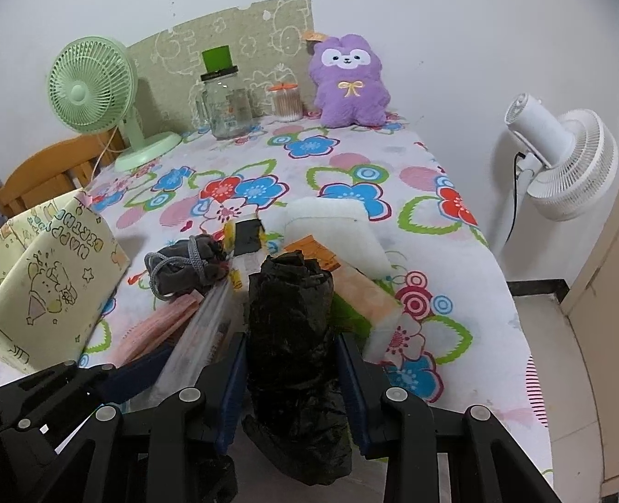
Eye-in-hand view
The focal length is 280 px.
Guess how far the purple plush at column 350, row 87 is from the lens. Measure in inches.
It's 16.9in away.
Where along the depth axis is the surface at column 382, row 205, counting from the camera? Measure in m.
0.272m from the camera.
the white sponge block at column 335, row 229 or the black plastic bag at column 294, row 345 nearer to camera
The black plastic bag, I think.
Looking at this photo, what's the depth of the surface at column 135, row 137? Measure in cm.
Depth: 50.9cm.
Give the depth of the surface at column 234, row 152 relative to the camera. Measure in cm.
I'd say 43.6cm.
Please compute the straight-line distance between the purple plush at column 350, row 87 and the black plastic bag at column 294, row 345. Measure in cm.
Best guess: 46.2cm.
